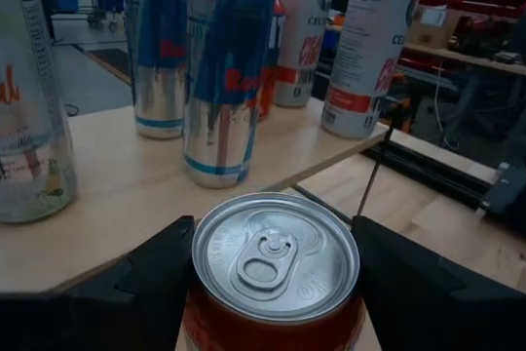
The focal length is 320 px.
[INFO] Fingers up or down in cam image for the blue-tabbed can at x=228, y=28: Up
[INFO] the red can at x=274, y=300 from gripper fingertips: 2.8cm
[INFO] the blue-tabbed can at x=228, y=28 sideways correction: 1.9cm left
[INFO] fingertips to the blue-tabbed can at x=228, y=28 along approach axis: 9.8cm
